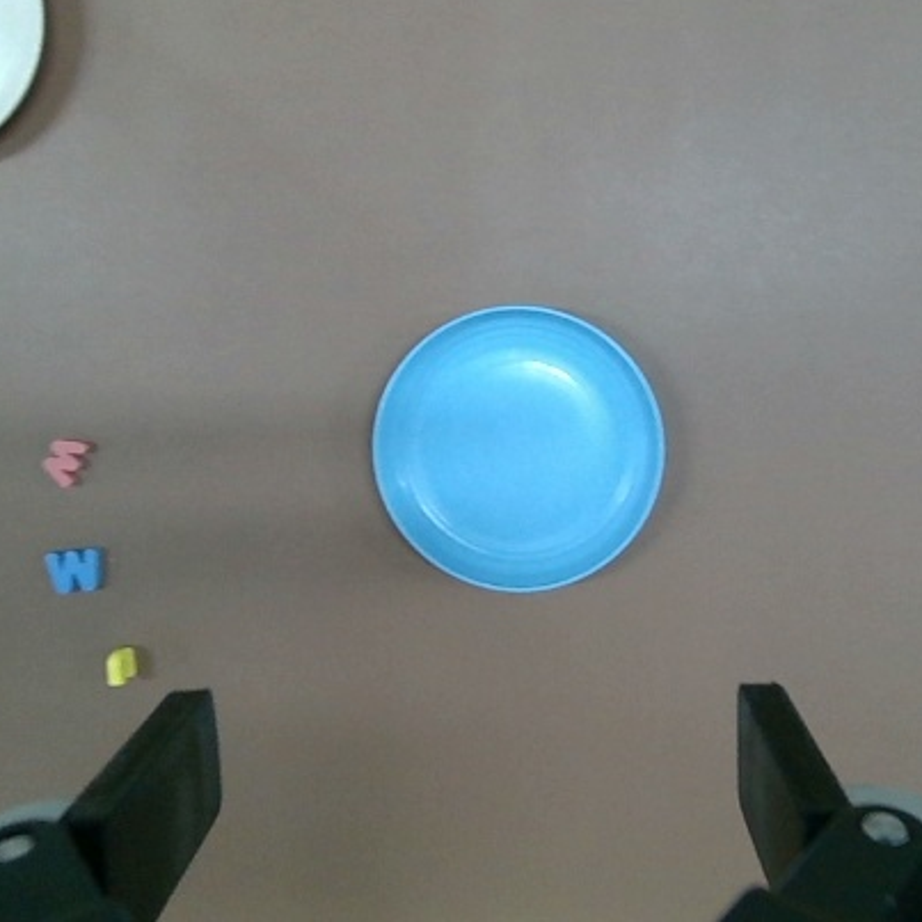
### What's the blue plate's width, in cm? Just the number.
20

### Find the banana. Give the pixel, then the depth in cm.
not in the image

